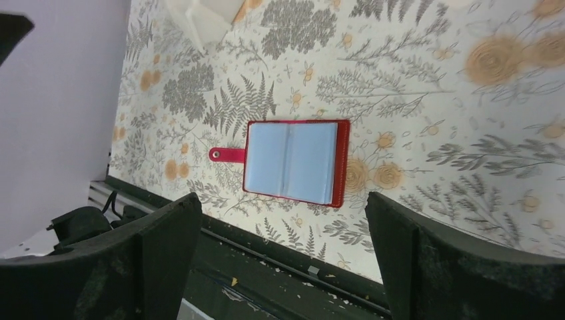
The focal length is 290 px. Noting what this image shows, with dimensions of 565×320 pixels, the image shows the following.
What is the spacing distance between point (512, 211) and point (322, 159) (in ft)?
0.611

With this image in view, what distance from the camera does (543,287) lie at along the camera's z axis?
0.158 feet

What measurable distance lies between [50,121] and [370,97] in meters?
0.722

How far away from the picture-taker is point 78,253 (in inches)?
2.81

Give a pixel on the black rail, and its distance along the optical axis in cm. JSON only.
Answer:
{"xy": [266, 263], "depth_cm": 39.8}

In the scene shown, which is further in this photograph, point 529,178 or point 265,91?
point 265,91

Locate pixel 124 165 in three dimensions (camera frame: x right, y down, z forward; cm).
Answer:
(-36.4, 0.5, 64.7)

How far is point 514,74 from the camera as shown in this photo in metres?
0.250

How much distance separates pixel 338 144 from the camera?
1.106 ft

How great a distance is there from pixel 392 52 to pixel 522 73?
0.390 feet

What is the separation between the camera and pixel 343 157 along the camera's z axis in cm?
33.5

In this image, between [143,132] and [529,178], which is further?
[143,132]

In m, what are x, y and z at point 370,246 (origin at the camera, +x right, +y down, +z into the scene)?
(0.094, 0.091, 0.315)

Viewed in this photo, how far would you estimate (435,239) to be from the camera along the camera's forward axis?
83 millimetres

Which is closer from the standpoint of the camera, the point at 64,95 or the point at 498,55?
the point at 498,55

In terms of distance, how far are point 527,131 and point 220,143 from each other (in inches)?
14.97

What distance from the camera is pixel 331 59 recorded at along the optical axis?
13.97 inches

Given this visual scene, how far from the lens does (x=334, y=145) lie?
336 millimetres
